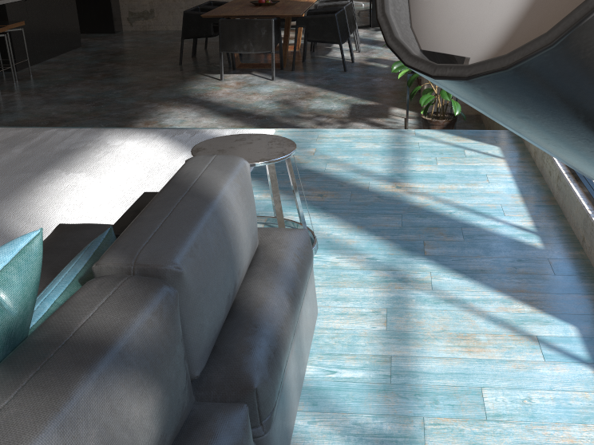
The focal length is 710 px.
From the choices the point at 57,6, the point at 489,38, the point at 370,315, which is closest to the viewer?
the point at 489,38

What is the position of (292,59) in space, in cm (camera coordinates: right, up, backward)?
(-6, 237, -1033)

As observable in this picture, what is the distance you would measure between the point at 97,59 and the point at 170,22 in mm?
3110

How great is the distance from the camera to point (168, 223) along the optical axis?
5.70ft

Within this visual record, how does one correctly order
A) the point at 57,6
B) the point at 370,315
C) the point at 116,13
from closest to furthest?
the point at 370,315
the point at 57,6
the point at 116,13

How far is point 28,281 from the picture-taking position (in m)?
1.30

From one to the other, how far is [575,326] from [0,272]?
199 centimetres

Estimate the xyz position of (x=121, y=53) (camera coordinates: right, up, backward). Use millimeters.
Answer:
(-2726, 2630, -11197)

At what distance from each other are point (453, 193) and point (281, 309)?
2044 millimetres

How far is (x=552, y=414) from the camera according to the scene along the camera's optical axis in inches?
81.4

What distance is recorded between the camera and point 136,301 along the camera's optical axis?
140 centimetres

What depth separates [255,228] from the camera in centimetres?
218

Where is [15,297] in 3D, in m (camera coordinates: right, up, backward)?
(-0.50, -0.13, -1.27)

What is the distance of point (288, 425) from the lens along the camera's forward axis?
195 centimetres

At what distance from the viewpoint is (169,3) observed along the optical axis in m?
13.4

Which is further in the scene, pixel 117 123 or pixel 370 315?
pixel 117 123

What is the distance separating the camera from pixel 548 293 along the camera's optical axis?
108 inches

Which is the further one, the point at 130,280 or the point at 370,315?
the point at 370,315

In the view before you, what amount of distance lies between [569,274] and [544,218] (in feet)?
2.01

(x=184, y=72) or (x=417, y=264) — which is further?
(x=184, y=72)

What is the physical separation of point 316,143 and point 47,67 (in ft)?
22.4

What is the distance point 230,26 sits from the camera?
349 inches

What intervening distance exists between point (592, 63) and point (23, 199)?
4.01 metres
